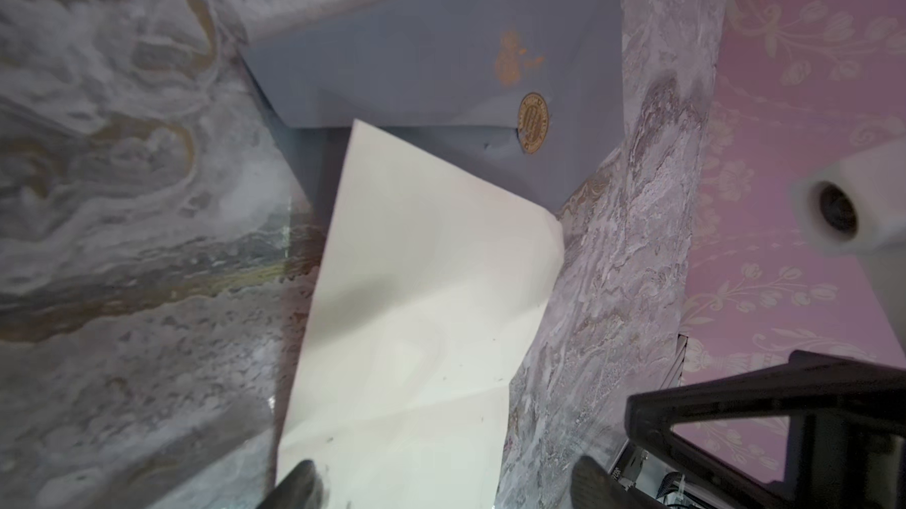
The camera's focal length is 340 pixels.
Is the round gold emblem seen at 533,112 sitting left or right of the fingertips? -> right
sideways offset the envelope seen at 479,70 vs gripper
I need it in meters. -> right 0.013 m
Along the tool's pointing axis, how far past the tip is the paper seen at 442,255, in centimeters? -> 5.9 cm
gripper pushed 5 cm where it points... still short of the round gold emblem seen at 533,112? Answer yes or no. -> yes
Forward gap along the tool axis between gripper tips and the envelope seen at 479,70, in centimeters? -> 9.6 cm
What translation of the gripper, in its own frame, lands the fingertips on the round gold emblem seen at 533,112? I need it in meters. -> right 0.042 m; up 0.082 m; forward 0.122 m
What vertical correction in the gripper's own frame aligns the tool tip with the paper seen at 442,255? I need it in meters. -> up 0.037 m
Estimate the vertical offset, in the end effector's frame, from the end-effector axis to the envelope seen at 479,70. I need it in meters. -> up 0.097 m
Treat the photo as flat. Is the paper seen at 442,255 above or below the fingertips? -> above
